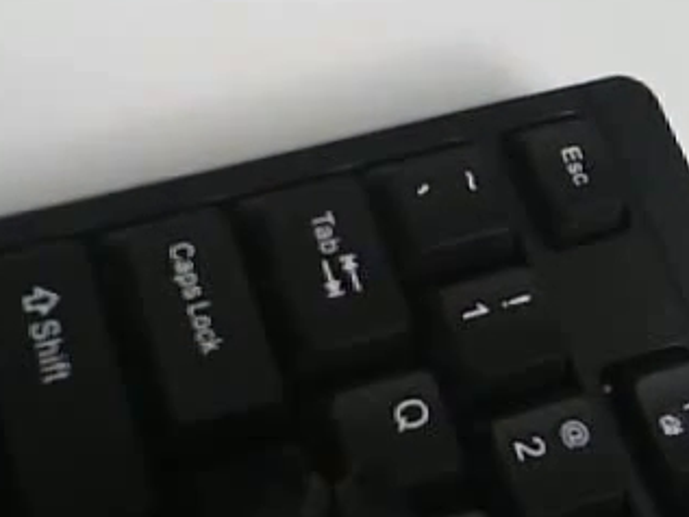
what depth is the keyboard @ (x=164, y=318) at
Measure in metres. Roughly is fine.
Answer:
approximately 0.13 metres
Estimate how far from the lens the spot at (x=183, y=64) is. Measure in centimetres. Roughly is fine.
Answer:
approximately 17 centimetres
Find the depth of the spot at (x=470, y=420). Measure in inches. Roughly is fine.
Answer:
approximately 5 inches
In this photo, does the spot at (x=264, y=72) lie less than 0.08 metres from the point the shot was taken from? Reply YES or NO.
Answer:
NO
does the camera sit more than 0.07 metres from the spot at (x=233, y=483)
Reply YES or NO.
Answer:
YES
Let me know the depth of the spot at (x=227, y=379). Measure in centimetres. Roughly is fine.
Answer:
approximately 13 centimetres
